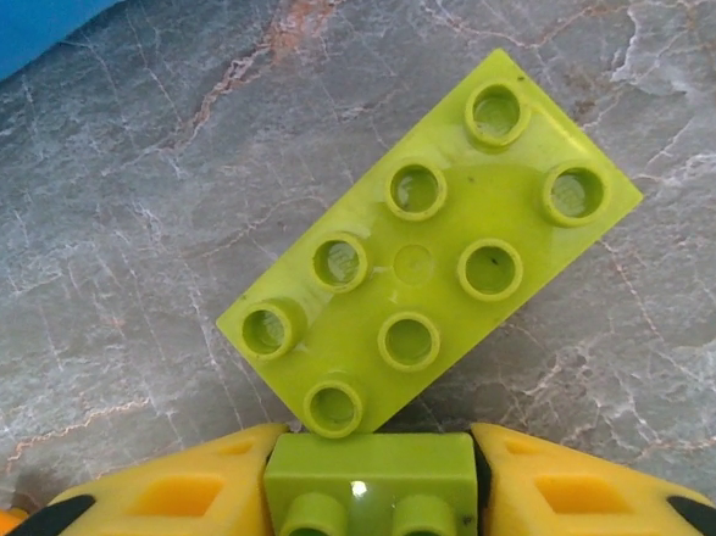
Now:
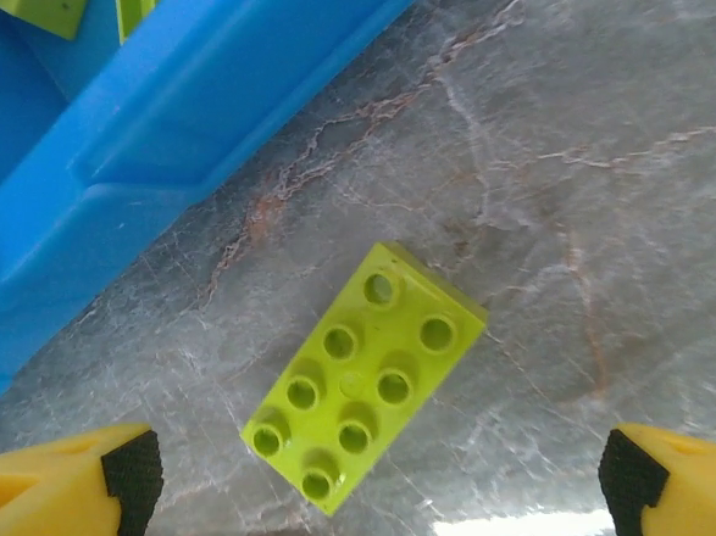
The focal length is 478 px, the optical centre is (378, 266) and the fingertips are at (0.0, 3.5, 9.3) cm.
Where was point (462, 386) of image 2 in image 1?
[546, 307]
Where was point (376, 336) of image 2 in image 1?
[470, 192]
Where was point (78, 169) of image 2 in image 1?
out of view
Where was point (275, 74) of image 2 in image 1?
out of view
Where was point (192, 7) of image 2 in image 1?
out of view
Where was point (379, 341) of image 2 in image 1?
[475, 199]
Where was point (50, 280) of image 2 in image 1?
out of view
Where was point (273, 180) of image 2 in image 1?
out of view
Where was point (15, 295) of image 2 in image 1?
out of view
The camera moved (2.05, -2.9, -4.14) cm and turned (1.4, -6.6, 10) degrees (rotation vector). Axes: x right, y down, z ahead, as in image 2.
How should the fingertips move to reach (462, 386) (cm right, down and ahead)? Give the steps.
Match in image 1: (546, 307)
Lens distortion: small
Without the rotation = (546, 307) rotated by (-1.4, 6.6, -10) degrees = (617, 285)
Parallax in x = 617 - 462 = 155 px
Pixels from centre = 617 - 378 = 239 px
Depth = (focal length * move right - pixels from centre * move ahead) / parallax = (478 * 2.05 - 239 * (-4.14)) / 155 = (979.9 - (-989.46)) / 155 = 1969.36 / 155 = 12.7 cm
Right of the camera = (x - centre x) * depth / focal length = (462 - 378) * 12.7 / 478 = 2.2 cm
Down from the camera = (y - centre y) * depth / focal length = (386 - 266) * 12.7 / 478 = 3.2 cm
From the fingertips = (right, down, depth) - fingertips = (2.2, 3.2, 12.7) - (0.0, 3.5, 9.3) = (2.2, -0.3, 3.4) cm
Would the fingertips close on that exact spot? no
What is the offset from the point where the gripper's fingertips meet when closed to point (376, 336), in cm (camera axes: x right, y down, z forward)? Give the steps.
Match in image 1: (470, 192)
Lens distortion: small
Without the rotation = (470, 192) rotated by (-1.4, 6.6, -10) degrees = (514, 182)
Parallax in y = 182 - 336 = -154 px
Pixels from centre = 182 - 266 = -84 px
Depth = (focal length * move down - pixels from centre * move ahead) / parallax = (478 * (-2.9) - (-84) * (-4.14)) / (-154) = (-1386.2 - 347.76) / (-154) = -1733.96 / (-154) = 11.3 cm
Right of the camera = (x - centre x) * depth / focal length = (376 - 378) * 11.3 / 478 = 0.0 cm
Down from the camera = (y - centre y) * depth / focal length = (336 - 266) * 11.3 / 478 = 1.7 cm
From the fingertips = (right, down, depth) - fingertips = (0.0, 1.7, 11.3) - (0.0, 3.5, 9.3) = (0.0, -1.8, 2.0) cm
Would the fingertips close on that exact spot? no
